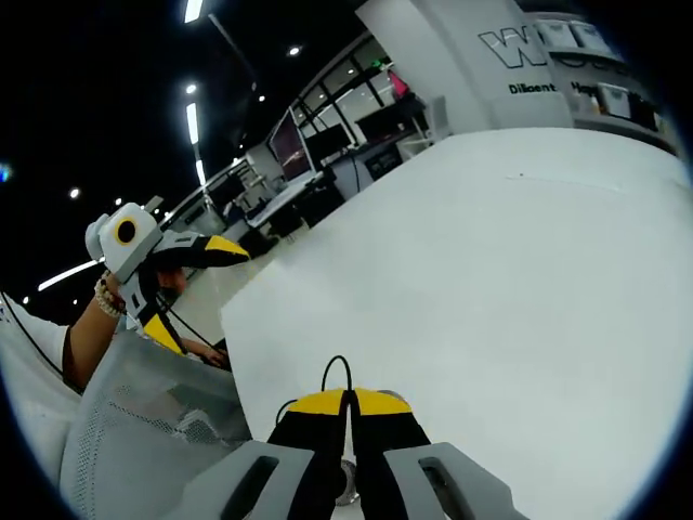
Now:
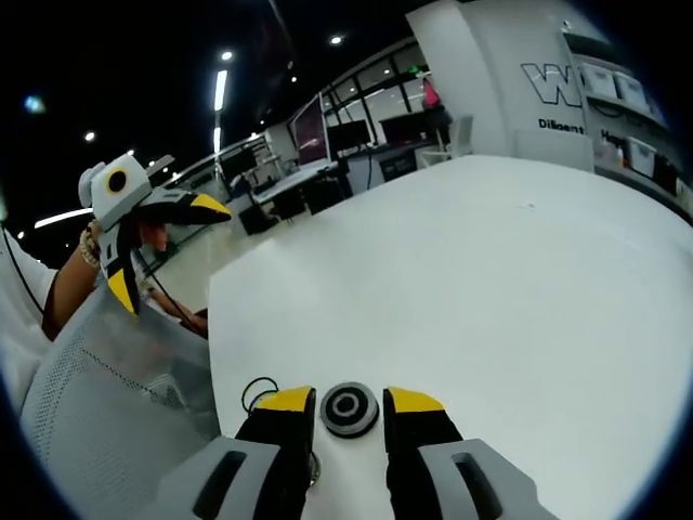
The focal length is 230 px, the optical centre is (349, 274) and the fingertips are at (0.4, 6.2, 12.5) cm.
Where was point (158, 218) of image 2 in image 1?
[174, 262]
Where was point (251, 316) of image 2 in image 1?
[270, 340]
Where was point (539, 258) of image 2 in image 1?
[538, 226]
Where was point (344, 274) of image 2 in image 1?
[353, 281]
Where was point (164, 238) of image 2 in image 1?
[183, 281]
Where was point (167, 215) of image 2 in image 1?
[182, 259]
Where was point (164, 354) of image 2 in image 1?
[190, 393]
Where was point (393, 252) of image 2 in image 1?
[396, 251]
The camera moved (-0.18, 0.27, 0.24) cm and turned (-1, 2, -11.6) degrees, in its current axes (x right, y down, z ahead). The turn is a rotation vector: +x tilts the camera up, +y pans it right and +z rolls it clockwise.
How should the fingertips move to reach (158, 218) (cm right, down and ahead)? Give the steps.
In image 1: (174, 262)
Lens distortion: too large to triangulate
Depth by eye: about 18.2 cm
Right of the camera: about -21.1 cm
Down from the camera: about -6.2 cm
Offset = (right, down, depth) - fingertips = (-21.1, -6.2, 18.2) - (0.4, 6.2, 12.5) = (-21.5, -12.4, 5.7) cm
Between the fingers? no
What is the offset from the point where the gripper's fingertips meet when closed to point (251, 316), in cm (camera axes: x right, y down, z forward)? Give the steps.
In image 1: (270, 340)
Lens distortion: small
With the camera's turn undone = (270, 340) rotated by (1, -2, 11.6) degrees = (250, 318)
Parallax in y = 318 - 316 = 2 px, too small to triangulate
Depth by eye: about 29.8 cm
Right of the camera: about -13.8 cm
Down from the camera: about 6.0 cm
Offset = (right, down, depth) - fingertips = (-13.8, 6.0, 29.8) - (0.4, 6.2, 12.5) = (-14.2, -0.2, 17.3) cm
Between the fingers? no
